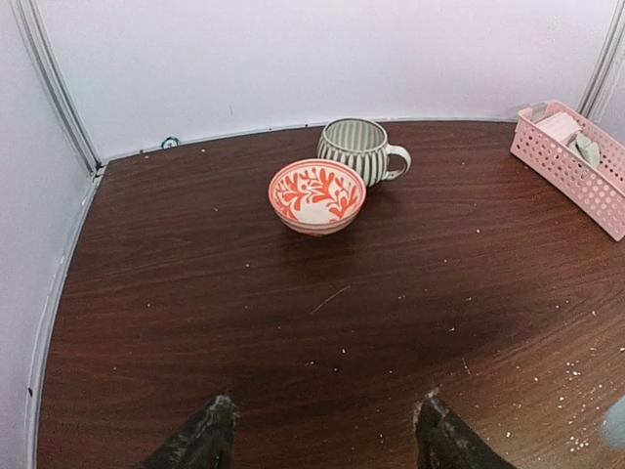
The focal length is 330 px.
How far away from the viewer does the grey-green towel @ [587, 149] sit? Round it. Estimated at 47 cm.
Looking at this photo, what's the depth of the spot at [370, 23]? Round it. 47 cm.
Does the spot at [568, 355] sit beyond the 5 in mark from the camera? yes
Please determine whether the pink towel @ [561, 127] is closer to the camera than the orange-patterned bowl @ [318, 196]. no
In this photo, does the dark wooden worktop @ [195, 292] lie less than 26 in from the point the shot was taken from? yes
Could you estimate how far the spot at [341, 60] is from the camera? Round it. The spot at [341, 60] sits about 52 cm away.
